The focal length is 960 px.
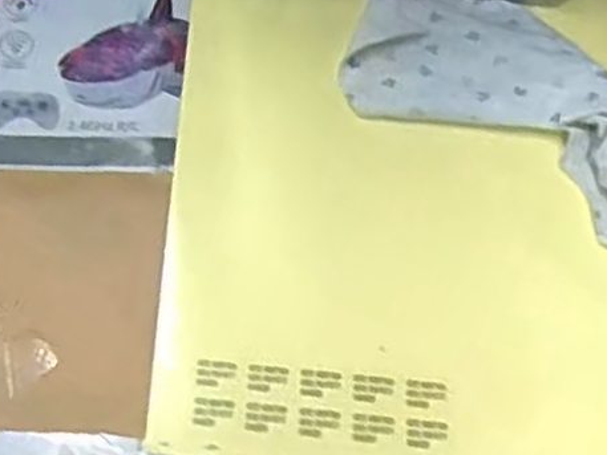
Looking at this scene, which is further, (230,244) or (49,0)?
(49,0)

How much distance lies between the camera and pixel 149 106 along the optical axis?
421 mm

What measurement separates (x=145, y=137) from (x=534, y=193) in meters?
0.167

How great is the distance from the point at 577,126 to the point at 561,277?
0.066 meters

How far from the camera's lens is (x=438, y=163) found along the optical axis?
1.386 ft

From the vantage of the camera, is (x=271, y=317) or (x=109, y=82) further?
(x=109, y=82)

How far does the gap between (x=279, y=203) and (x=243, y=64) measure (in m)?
0.071

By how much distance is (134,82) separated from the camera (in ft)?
1.400

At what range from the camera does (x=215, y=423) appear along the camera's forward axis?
14.28 inches

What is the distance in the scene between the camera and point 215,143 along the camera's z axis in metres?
0.412

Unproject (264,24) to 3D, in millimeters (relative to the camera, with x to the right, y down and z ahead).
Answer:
(-18, -94, 442)

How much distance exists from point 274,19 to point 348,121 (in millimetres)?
62

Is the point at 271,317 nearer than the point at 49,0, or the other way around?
the point at 271,317

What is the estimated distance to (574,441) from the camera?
38.1 cm

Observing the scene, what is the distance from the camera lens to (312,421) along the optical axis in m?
0.368

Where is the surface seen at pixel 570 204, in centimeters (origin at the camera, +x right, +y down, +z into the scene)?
(11.0, -1.0, 42.2)

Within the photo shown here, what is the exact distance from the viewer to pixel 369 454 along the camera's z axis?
0.366 metres

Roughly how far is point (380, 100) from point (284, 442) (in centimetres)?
15.7

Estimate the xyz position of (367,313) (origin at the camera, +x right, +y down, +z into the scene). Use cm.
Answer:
(2.4, 3.4, 39.0)

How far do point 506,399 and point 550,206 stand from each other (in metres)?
0.087

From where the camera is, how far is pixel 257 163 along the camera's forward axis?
411mm
